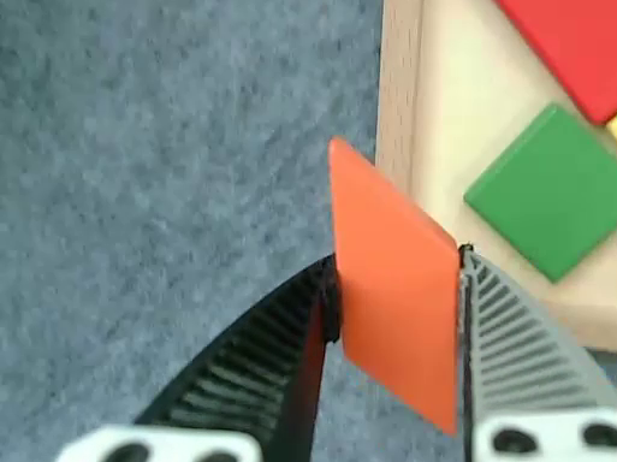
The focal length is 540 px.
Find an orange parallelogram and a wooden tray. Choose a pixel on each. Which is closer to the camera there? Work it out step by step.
Orange parallelogram: pixel (392, 312), depth ≈ 12.4 cm
Wooden tray: pixel (404, 48), depth ≈ 14.6 cm
Compare the depths: 12.4 < 14.6
Answer: orange parallelogram
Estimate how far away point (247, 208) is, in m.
0.174
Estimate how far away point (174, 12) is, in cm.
16.1
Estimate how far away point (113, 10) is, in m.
0.164
